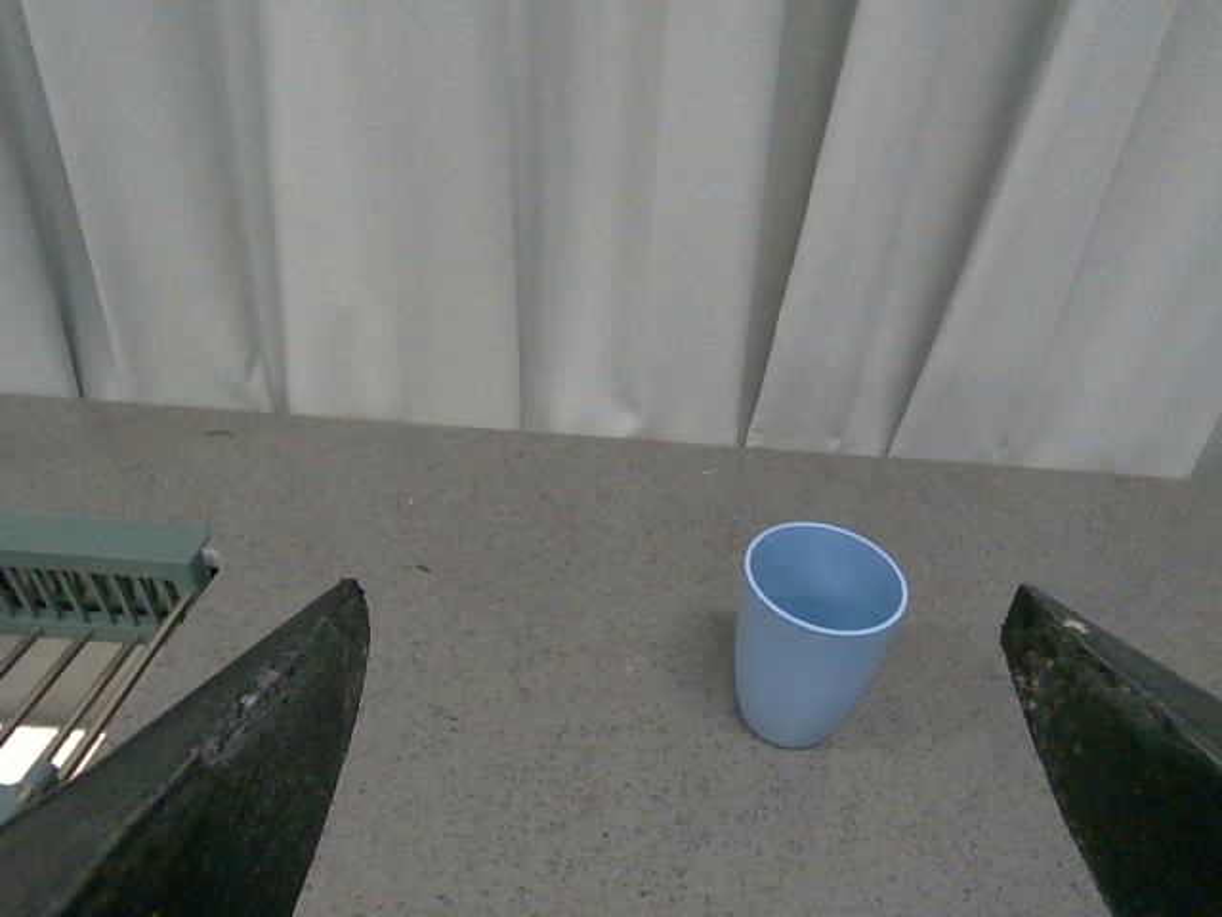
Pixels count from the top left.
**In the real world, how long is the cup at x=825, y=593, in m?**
0.116 m

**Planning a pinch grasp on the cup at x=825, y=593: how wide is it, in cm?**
7.1 cm

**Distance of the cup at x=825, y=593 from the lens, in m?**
0.418 m

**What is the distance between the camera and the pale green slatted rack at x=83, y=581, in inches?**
19.1 in

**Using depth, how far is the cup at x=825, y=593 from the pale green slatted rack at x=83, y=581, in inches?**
18.2 in

